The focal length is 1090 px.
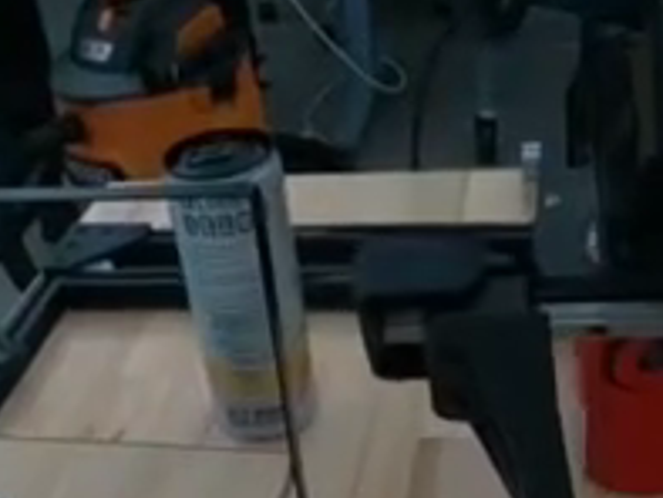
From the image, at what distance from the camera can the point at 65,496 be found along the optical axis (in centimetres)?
48.0

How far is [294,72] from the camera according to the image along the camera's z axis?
3517 mm

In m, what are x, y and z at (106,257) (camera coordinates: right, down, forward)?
(-0.154, 0.006, 0.739)

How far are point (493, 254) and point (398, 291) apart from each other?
26 millimetres

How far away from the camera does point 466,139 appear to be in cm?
306.2

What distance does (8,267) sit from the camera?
2.46 metres

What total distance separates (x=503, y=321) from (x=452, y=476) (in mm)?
287

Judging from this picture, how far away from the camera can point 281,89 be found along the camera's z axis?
3408 millimetres

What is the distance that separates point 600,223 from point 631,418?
224mm

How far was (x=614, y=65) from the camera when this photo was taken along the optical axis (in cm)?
29.0

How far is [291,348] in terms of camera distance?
54.5 centimetres

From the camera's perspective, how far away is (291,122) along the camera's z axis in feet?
10.50

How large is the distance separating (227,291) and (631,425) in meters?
0.19

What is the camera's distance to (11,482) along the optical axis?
1.625ft

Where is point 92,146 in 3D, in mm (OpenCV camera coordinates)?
(-553, -233, 2521)

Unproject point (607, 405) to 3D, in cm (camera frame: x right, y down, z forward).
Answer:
(12.1, 7.0, 48.7)
